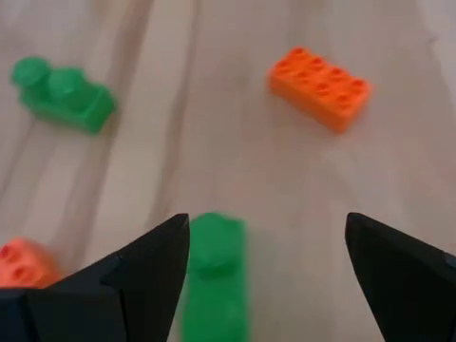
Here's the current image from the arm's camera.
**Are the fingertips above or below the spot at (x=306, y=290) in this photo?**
above

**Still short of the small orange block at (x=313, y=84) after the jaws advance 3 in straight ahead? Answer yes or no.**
yes

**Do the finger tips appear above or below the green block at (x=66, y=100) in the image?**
below

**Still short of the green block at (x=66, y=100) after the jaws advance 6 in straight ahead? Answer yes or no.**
no

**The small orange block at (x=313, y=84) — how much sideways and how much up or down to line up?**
1.5 in right, 1.6 in up

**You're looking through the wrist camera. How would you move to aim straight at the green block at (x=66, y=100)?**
4.8 in left, 1.2 in up

